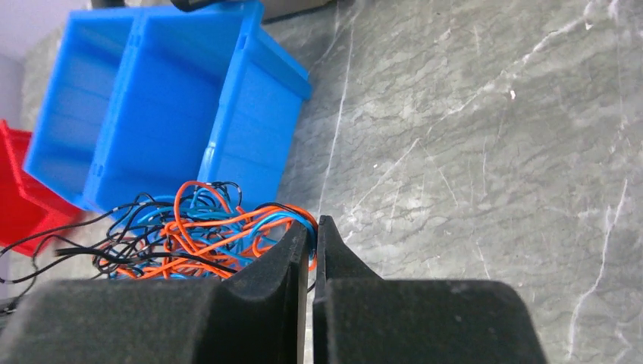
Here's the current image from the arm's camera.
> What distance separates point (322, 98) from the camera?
Around 0.353 m
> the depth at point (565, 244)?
Around 0.240 m
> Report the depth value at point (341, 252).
Around 0.098 m
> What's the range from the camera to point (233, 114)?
Around 0.270 m
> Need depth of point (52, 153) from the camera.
Around 0.406 m
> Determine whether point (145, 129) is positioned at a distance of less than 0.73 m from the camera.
Yes
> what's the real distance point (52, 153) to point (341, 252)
Around 0.468 m
